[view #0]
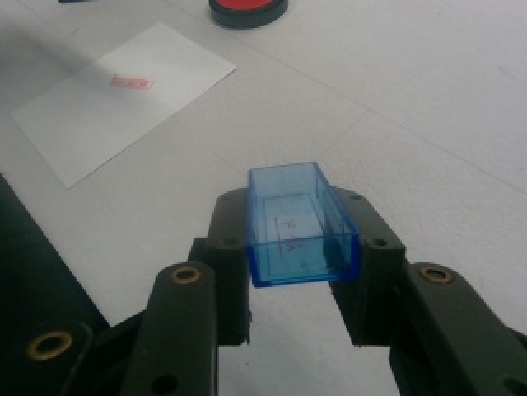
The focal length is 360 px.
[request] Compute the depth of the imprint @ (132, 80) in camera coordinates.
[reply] 27.8 centimeters
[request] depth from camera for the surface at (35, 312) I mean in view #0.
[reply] 19.1 centimeters
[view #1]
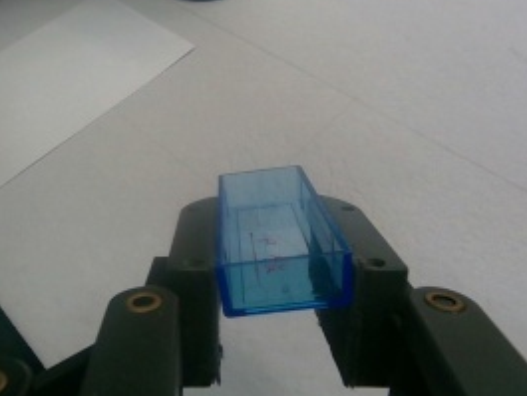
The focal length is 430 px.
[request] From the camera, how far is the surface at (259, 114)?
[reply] 23.8 centimeters
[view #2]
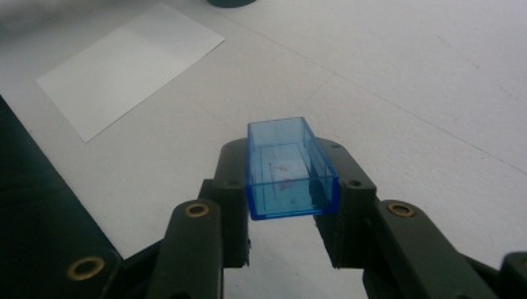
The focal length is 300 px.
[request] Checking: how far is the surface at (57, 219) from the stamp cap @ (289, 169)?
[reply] 18.9 centimeters
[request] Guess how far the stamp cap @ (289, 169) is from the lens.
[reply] 8.5 centimeters
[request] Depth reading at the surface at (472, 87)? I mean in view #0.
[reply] 23.8 centimeters
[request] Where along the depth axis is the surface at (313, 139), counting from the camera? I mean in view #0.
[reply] 22.8 centimeters
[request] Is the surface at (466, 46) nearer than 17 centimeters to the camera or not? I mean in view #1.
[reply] no
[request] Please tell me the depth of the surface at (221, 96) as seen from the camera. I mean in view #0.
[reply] 25.8 centimeters
